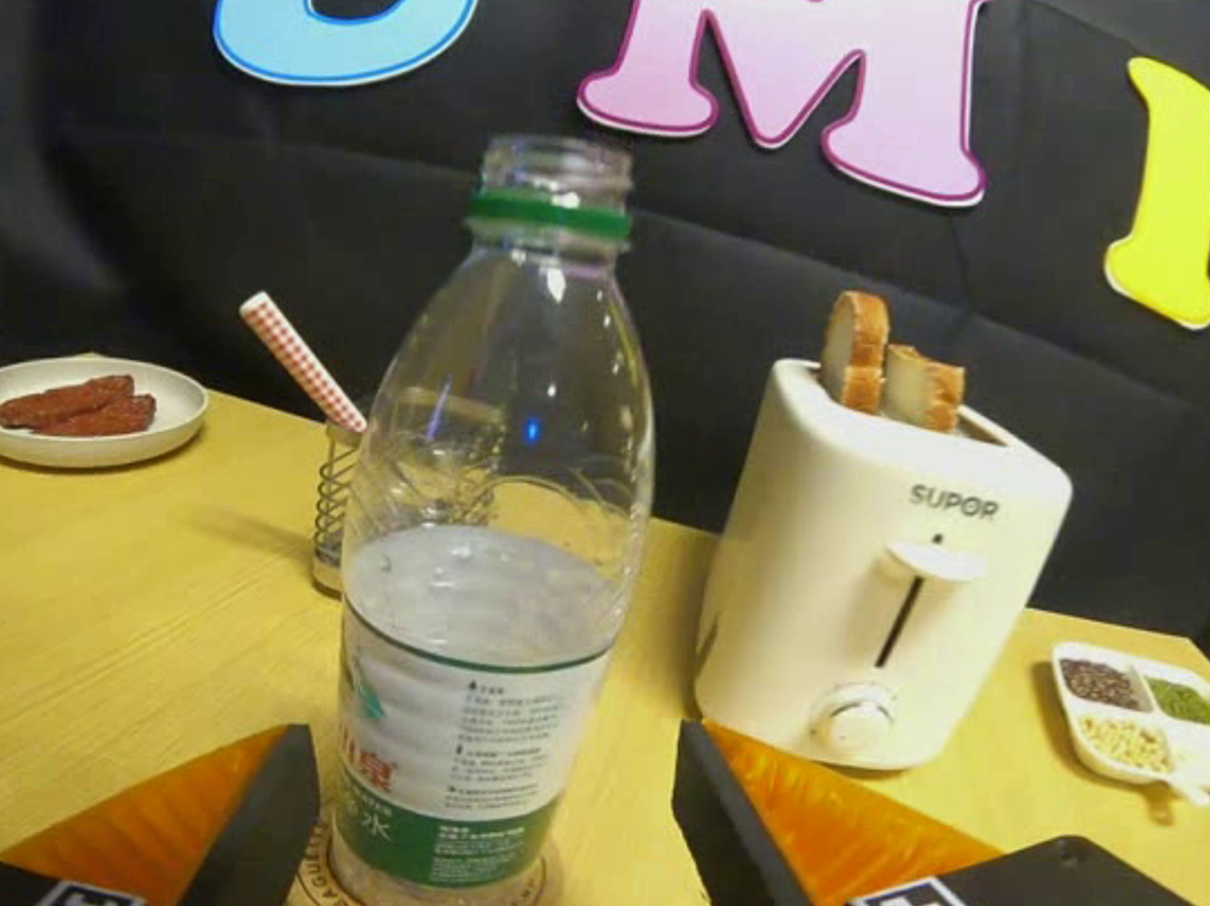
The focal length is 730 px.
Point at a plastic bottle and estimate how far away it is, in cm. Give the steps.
Position in the image: (502, 477)
Edges: (347, 509), (639, 551)
Size in pixels = sqrt((639 - 347)^2 + (551 - 509)^2) = 295 px
Physical size: about 5.4 cm
Distance from the camera = focal length * physical size / size in pixels = 730 * 5.4 / 295 = 13.4 cm
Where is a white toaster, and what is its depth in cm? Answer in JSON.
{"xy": [900, 517], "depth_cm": 23.4}
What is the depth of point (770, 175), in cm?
52.0
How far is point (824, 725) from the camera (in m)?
0.259
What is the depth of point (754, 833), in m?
0.096
